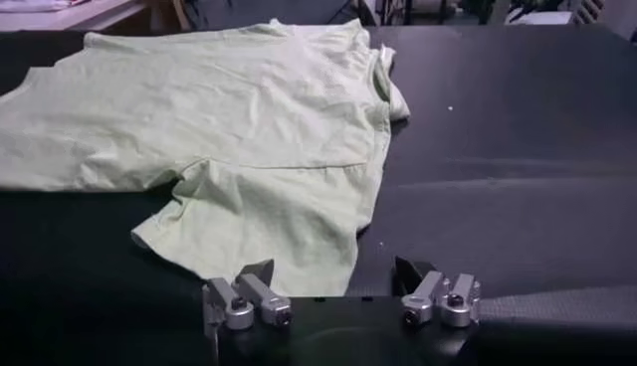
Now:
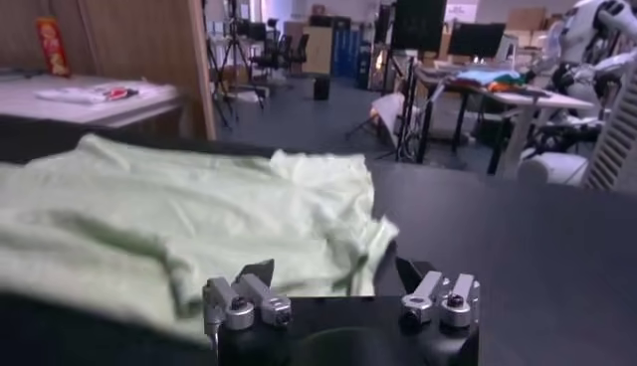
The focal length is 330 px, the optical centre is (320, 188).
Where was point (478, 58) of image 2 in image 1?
out of view
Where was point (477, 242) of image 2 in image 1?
[453, 79]
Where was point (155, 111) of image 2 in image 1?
[126, 13]
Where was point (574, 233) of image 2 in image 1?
[537, 63]
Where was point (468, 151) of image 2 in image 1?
[455, 22]
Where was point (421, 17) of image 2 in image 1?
out of view
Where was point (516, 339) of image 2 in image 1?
[478, 136]
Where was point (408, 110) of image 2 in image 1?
out of view
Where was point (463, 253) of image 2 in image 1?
[440, 88]
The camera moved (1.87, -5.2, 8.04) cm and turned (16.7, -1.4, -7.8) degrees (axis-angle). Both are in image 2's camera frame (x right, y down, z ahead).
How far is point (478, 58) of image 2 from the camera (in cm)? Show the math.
Match in image 1: out of view, so can't triangulate
Depth by eye ≈ 358.0 cm
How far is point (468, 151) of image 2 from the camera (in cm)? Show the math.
Match in image 1: (455, 22)
Lens distortion: small
With the camera's turn undone = (455, 22) rotated by (-16.7, 1.4, 7.8) degrees = (466, 147)
Parallax in y = 147 − 151 = -4 px, too small to triangulate
Depth by eye ≈ 324.9 cm
